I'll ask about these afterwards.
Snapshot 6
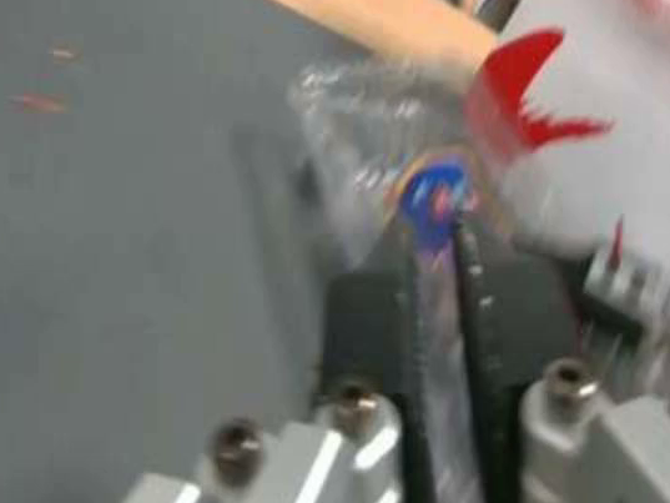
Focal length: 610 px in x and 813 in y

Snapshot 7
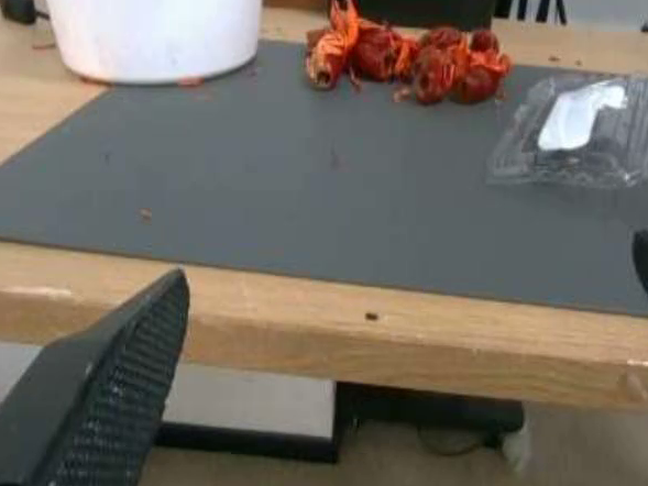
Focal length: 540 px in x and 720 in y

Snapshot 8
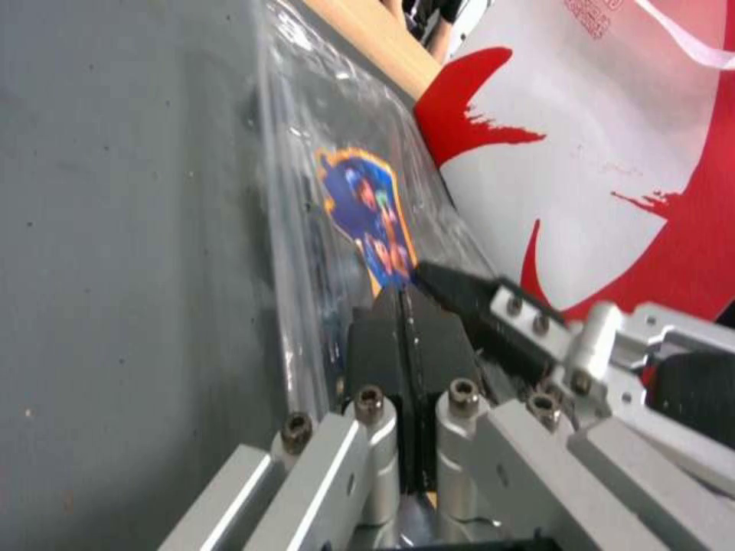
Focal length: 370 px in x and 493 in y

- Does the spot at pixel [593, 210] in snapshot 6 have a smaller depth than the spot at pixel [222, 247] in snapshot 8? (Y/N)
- N
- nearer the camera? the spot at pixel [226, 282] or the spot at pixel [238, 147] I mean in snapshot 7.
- the spot at pixel [226, 282]
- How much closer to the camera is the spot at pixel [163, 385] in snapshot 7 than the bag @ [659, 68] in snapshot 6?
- 24.8 centimeters
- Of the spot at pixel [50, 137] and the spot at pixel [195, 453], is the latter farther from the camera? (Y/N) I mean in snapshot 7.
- Y
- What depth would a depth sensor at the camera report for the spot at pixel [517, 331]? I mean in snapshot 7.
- about 23.9 centimeters
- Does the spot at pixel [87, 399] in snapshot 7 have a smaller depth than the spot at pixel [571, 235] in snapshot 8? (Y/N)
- Y
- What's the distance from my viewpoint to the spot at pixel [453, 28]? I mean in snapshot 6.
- about 72.9 centimeters
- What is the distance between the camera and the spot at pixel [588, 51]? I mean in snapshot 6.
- about 40.0 centimeters
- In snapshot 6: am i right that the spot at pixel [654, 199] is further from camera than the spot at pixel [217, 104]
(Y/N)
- Y
